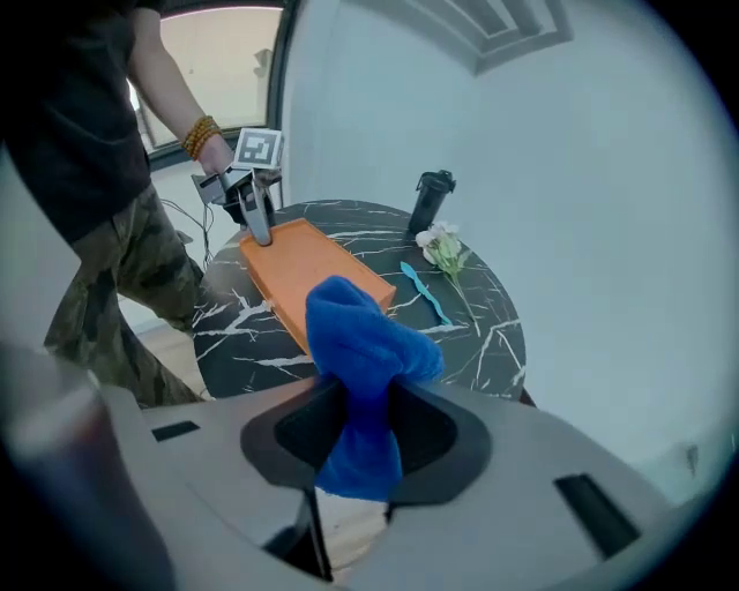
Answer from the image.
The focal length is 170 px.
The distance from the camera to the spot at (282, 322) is 10.2 inches.
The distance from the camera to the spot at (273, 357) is 8.9 inches.
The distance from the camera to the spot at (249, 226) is 9.5 inches.
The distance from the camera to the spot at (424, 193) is 18.6 inches.
